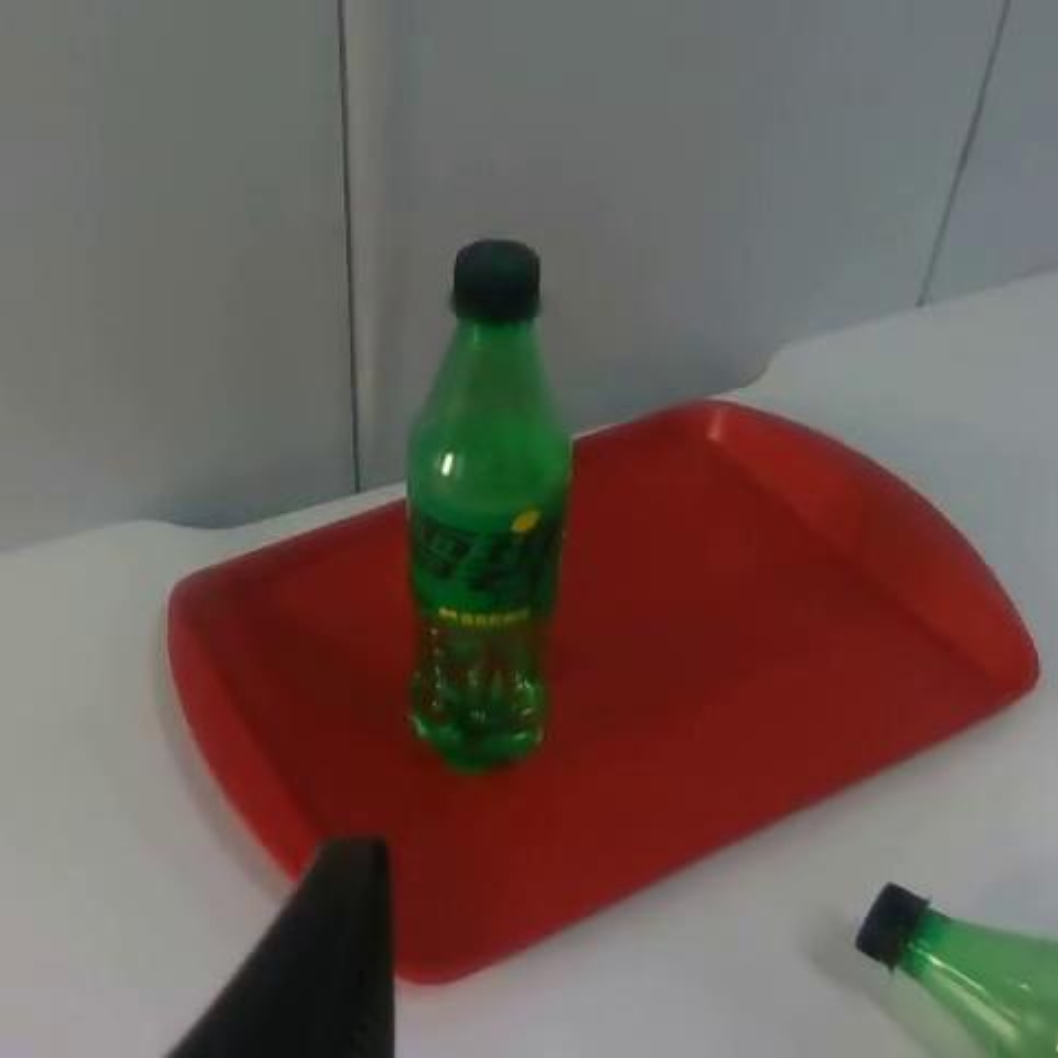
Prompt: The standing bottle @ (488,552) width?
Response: 5.8 cm or so.

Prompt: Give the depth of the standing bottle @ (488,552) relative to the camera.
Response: 49.7 cm or so.

